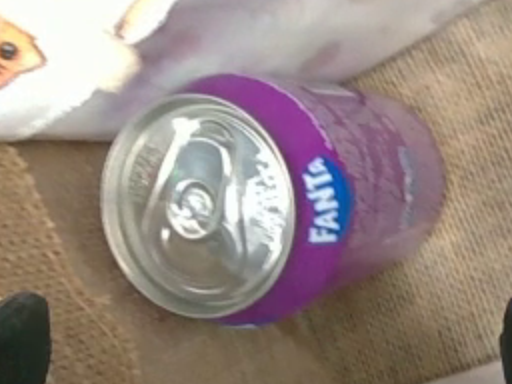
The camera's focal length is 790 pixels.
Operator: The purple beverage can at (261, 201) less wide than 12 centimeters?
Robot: yes
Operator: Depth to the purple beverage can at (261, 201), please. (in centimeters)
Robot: about 18.2 centimeters
